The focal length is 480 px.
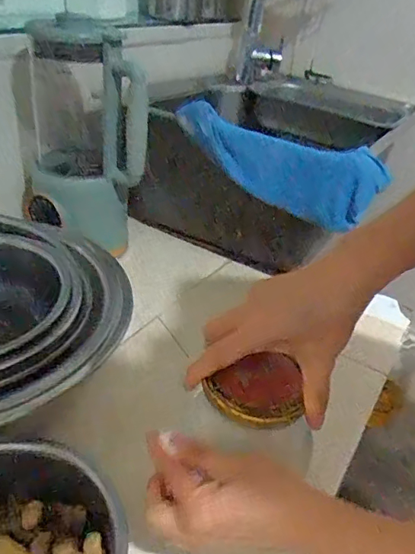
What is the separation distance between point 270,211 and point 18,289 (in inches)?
15.80

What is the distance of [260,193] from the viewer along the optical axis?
2.479ft

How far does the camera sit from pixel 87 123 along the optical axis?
30.89 inches

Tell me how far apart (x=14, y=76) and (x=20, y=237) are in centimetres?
30.5

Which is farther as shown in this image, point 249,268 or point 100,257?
point 249,268

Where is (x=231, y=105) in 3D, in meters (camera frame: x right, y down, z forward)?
(0.055, -0.386, 1.094)

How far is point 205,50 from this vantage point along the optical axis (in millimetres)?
1049

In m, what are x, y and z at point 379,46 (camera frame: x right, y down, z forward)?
(0.425, -0.569, 1.195)

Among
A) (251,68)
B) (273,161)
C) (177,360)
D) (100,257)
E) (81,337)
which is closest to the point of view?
(81,337)

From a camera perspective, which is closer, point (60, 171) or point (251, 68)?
point (60, 171)

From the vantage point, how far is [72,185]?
69.6 cm

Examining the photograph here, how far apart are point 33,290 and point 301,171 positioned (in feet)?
1.42

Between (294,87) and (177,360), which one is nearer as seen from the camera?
(177,360)

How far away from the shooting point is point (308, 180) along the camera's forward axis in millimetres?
751

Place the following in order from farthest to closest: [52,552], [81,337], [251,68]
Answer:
[251,68] → [81,337] → [52,552]

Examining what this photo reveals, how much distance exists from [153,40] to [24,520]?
2.684ft

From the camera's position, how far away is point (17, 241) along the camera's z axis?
0.53 m

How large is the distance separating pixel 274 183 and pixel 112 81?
0.28 meters

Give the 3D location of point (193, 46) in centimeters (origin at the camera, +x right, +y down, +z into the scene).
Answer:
(-2.8, -48.2, 101.5)

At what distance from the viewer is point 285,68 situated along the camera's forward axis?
112.7 cm

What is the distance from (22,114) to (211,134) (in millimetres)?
300

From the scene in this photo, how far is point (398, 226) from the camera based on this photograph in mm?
361

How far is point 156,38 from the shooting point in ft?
2.97
